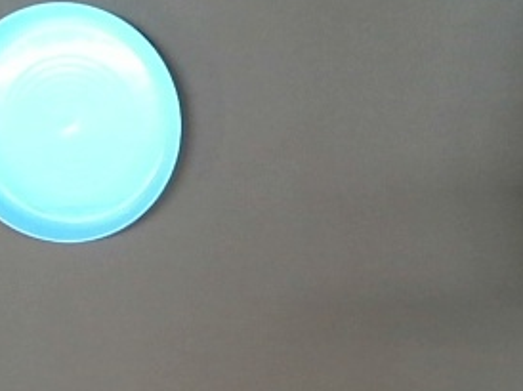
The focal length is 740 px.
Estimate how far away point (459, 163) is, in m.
0.580
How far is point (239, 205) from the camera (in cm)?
59.9
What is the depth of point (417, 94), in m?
0.571
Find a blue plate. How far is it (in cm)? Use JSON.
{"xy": [65, 119], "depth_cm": 59.1}
